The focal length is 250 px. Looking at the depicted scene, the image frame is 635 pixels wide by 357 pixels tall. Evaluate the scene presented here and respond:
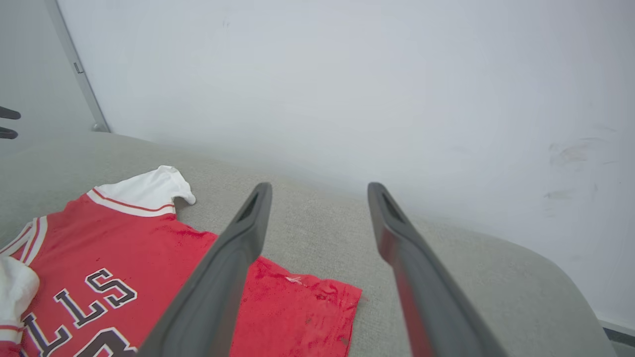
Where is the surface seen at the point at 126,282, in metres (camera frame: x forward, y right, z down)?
(0.267, -0.216, 0.124)

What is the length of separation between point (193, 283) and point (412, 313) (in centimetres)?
5.9

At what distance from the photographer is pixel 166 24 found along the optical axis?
62.0cm

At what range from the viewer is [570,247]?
0.49m

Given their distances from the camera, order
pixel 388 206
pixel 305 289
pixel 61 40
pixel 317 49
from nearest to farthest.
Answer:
pixel 388 206 → pixel 305 289 → pixel 317 49 → pixel 61 40

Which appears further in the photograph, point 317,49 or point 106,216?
point 317,49

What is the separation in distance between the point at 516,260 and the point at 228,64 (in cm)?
70.7

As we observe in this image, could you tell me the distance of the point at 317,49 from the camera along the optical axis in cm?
50.7

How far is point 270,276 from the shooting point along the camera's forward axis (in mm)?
284

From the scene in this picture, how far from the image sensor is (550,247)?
510mm

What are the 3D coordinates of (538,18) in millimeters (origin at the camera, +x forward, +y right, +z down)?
(353, 343, -239)

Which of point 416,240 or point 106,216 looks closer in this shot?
point 416,240

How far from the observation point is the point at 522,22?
36.3cm

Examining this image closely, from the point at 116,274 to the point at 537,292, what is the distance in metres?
0.53

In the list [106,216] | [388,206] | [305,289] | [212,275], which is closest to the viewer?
[212,275]

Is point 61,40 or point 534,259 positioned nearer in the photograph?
point 534,259

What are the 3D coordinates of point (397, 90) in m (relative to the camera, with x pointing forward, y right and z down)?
(0.485, 0.164, -0.167)

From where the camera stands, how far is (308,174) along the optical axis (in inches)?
26.48

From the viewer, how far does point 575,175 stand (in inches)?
16.91

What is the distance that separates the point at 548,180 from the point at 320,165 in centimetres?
48.3

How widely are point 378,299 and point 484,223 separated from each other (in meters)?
0.42

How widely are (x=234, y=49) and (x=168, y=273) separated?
51.6cm

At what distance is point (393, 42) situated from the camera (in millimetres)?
447
